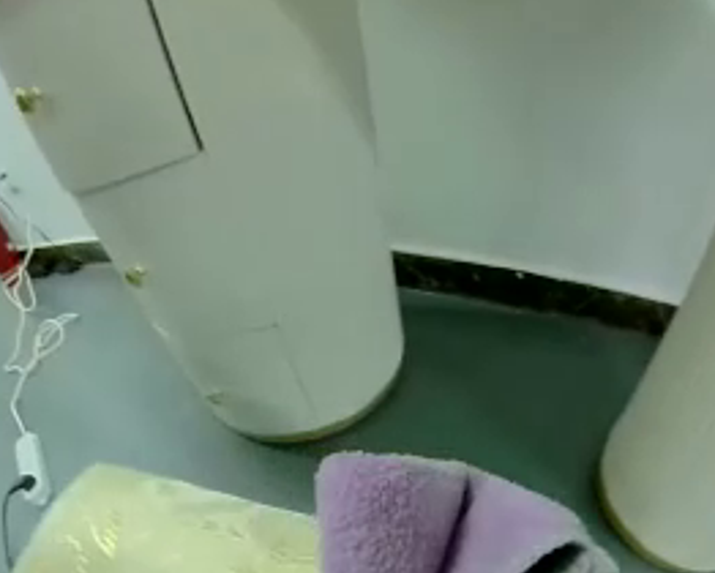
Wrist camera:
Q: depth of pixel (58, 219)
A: ~56.8 in.
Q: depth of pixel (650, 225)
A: ~26.1 in.
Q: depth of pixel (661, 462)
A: ~14.8 in.
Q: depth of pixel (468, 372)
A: ~29.5 in.
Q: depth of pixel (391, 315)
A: ~27.1 in.
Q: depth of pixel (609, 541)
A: ~17.2 in.
